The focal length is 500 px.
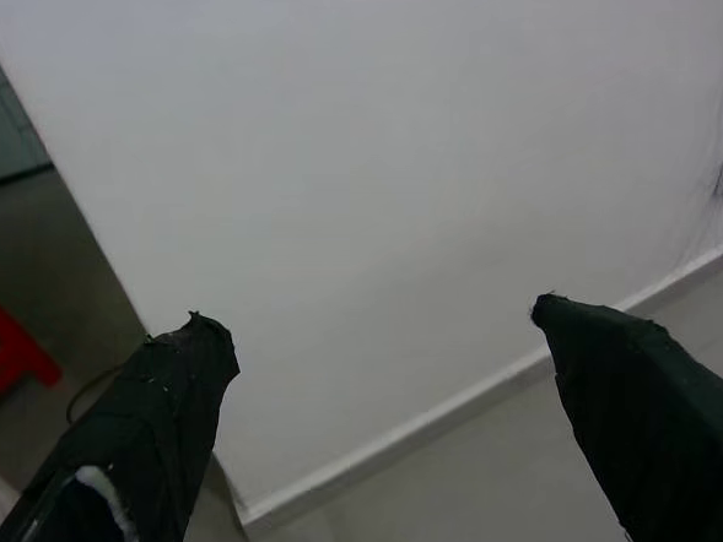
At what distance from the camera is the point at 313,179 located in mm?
538

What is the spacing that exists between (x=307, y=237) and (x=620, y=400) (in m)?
0.501

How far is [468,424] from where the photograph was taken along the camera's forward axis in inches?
36.27

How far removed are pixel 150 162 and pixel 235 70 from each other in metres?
0.113

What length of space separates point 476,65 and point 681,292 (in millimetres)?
819

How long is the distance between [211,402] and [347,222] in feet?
1.637

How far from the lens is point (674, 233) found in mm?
982

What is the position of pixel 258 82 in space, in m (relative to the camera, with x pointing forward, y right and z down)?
(0.465, -0.095, -0.174)

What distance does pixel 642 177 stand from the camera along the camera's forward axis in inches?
33.16

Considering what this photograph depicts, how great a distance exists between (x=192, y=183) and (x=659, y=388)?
0.467 meters

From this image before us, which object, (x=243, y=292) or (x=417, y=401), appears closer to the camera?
(x=243, y=292)

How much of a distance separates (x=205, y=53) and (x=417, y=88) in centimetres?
22.6

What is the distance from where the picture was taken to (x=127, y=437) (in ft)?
0.209

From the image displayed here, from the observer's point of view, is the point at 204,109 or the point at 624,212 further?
the point at 624,212

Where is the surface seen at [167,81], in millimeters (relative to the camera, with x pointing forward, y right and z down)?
(429, -166, -162)

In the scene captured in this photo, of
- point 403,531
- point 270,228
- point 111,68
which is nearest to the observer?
point 111,68

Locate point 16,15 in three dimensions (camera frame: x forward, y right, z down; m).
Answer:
(0.362, -0.249, -0.185)

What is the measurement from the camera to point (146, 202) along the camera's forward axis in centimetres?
46.8

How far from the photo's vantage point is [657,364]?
7.3 cm

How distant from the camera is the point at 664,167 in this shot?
86.1 centimetres

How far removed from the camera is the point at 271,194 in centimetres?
52.4

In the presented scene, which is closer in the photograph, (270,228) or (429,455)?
(270,228)

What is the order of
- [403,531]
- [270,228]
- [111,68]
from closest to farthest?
[111,68] → [270,228] → [403,531]
